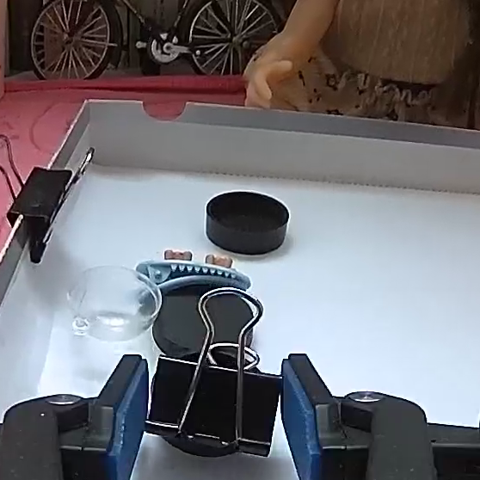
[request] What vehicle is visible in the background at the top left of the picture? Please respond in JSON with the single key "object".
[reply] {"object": "bicycle"}
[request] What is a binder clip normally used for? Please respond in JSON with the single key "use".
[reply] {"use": "holding sheets of paper together"}
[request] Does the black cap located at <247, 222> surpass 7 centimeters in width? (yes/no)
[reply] no
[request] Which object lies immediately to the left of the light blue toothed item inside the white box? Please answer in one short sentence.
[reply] A clear, transparent round dish lies immediately to its left.
